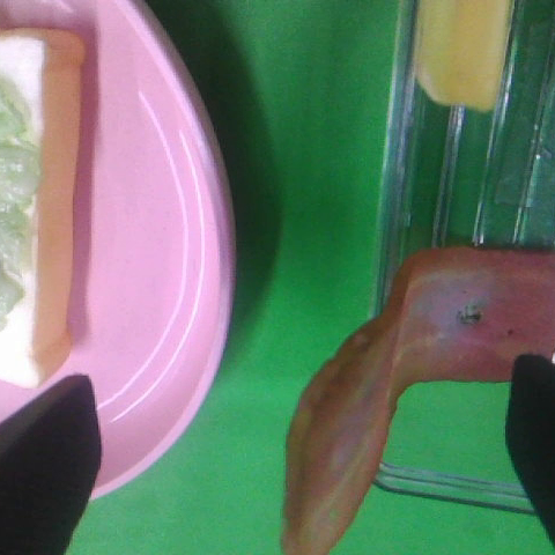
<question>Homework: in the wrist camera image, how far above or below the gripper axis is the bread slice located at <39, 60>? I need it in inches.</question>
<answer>2.6 up</answer>
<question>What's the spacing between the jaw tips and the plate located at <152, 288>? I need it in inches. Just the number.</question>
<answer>3.4</answer>
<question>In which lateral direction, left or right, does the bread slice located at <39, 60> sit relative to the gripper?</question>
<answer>left</answer>
